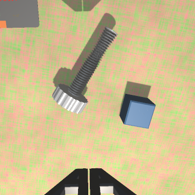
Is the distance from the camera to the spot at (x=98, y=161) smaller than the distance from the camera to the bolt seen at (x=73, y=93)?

nope

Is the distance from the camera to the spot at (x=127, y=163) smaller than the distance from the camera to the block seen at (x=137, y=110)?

nope

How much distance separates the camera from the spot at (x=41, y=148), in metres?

0.255 m

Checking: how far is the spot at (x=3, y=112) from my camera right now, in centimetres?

23.6 cm

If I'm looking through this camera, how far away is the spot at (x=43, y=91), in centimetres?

23.3 cm

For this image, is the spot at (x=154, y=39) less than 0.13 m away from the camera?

nope

